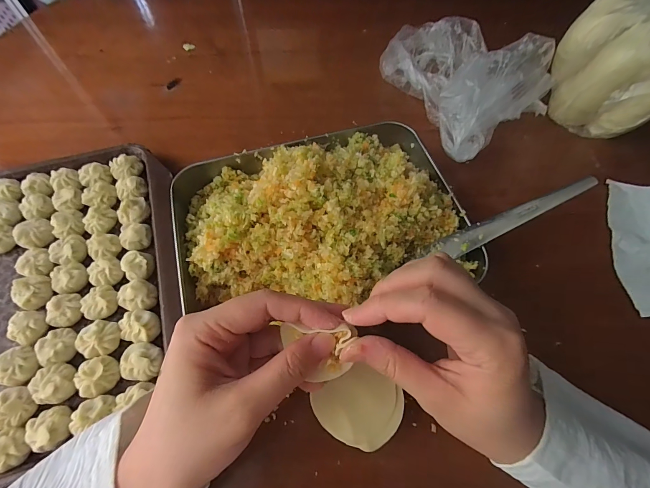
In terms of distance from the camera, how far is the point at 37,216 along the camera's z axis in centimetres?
32.3

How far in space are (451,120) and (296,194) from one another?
20.5cm

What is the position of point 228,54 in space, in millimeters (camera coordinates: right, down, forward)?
(-147, -289, 487)

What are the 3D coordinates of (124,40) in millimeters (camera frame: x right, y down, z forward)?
(-310, -315, 493)

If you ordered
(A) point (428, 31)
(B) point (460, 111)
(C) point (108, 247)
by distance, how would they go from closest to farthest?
(C) point (108, 247) → (B) point (460, 111) → (A) point (428, 31)

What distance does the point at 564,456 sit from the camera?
18.2 cm

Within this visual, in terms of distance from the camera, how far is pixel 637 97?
0.350m

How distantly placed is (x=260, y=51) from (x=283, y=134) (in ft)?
0.650

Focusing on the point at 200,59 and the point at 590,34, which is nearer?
the point at 590,34

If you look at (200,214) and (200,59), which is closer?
(200,214)

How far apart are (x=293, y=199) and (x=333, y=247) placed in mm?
51

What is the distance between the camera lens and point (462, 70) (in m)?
0.361

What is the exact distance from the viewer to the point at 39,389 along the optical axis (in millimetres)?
246

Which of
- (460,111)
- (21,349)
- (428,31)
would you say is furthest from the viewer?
(428,31)

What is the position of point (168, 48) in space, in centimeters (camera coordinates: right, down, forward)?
(-23.7, -29.5, 48.2)

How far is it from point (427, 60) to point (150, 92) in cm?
38.2

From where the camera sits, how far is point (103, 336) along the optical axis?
0.867ft

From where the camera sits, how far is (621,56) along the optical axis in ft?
1.094

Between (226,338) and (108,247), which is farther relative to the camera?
(108,247)

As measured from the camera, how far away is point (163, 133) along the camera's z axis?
395 mm

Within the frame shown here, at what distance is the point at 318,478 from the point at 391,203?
22.1cm

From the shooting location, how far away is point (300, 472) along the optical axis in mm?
241

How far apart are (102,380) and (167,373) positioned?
13.0 centimetres
